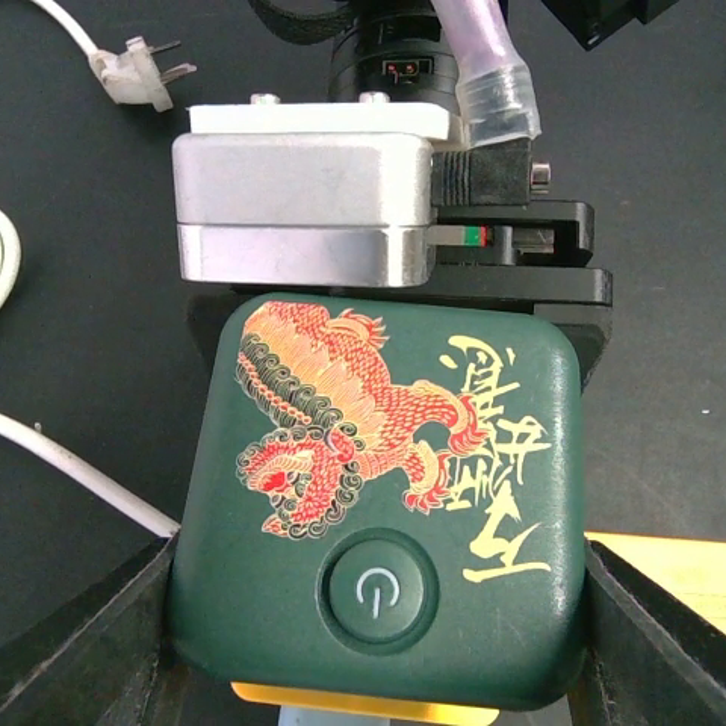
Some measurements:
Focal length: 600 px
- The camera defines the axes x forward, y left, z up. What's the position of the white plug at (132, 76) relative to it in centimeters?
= [28.6, 11.7, 14.2]
